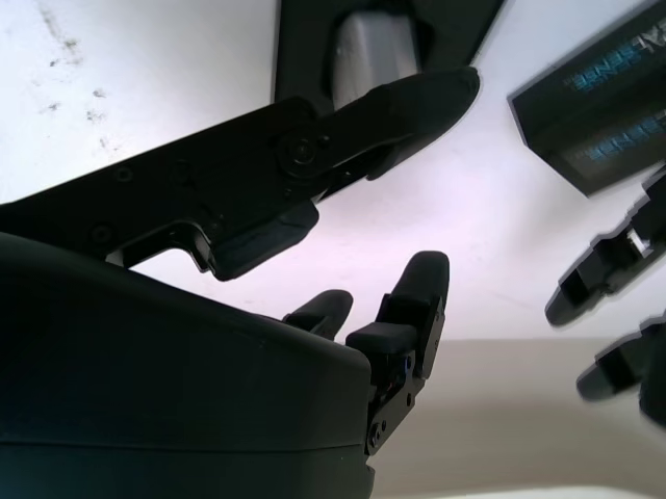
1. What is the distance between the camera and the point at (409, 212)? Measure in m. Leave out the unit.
0.363
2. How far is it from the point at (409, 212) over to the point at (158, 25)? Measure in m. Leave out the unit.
0.235
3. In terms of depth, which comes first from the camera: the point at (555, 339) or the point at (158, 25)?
point at (158, 25)
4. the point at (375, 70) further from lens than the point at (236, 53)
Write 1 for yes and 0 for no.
0
